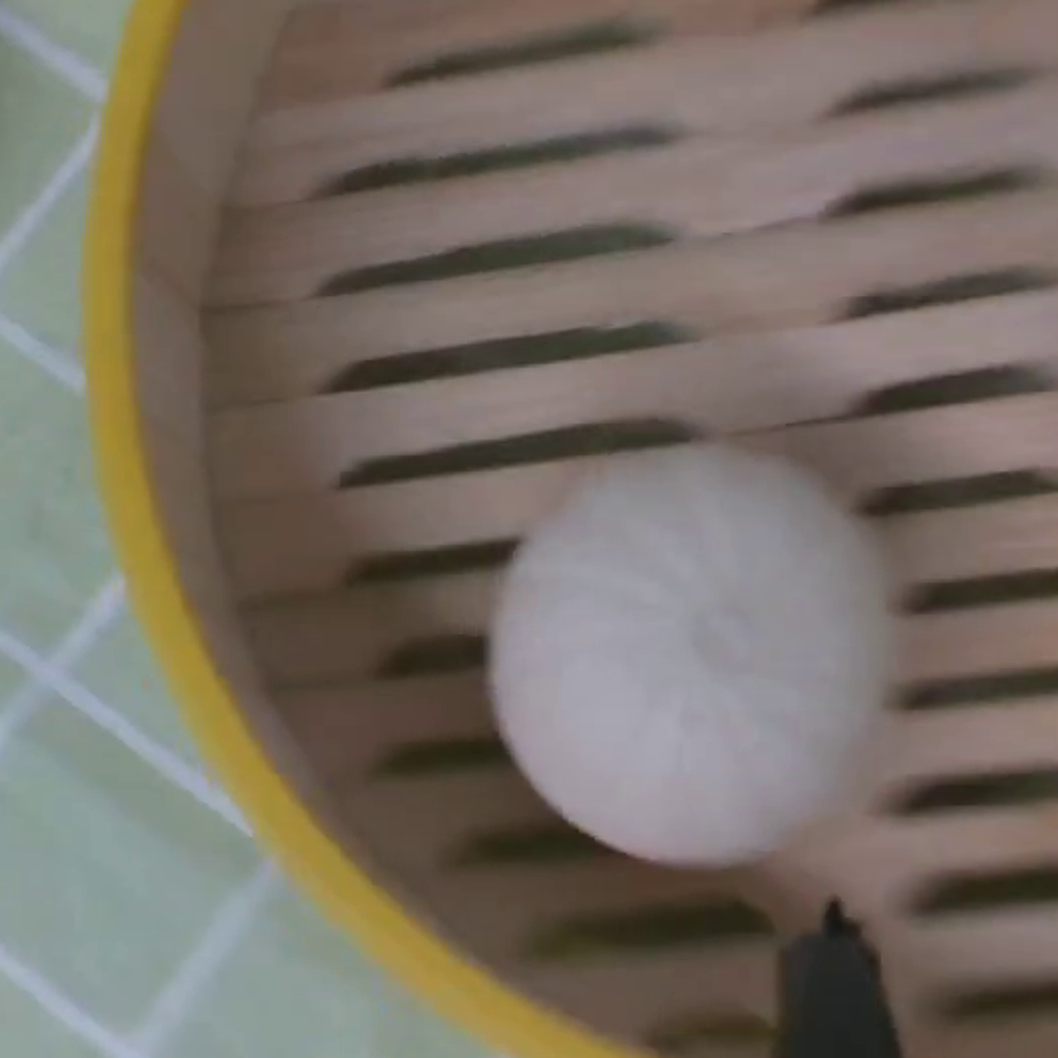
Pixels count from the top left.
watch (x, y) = can't see any watch
off-white bun (x, y) = (693, 657)
